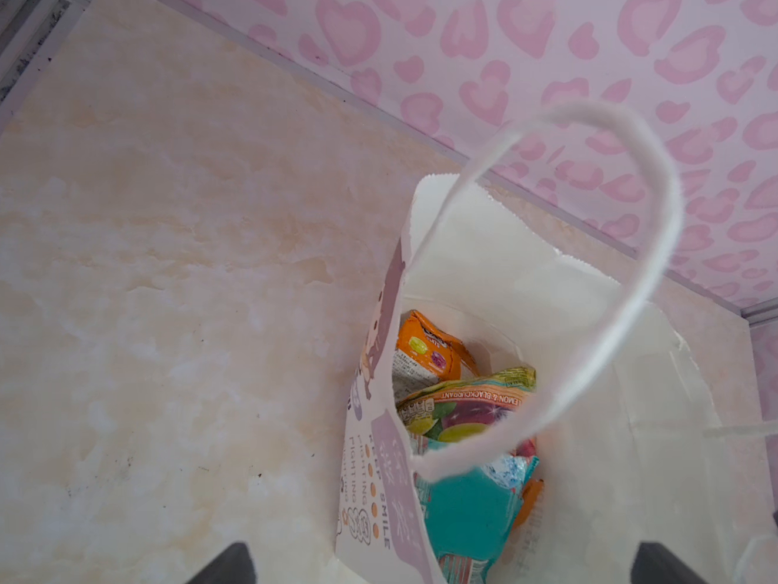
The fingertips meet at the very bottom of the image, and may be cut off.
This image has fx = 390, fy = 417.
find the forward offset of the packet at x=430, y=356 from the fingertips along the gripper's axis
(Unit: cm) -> 25.2 cm.
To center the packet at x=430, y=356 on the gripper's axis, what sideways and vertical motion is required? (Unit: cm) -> Left: 0.7 cm / down: 8.5 cm.
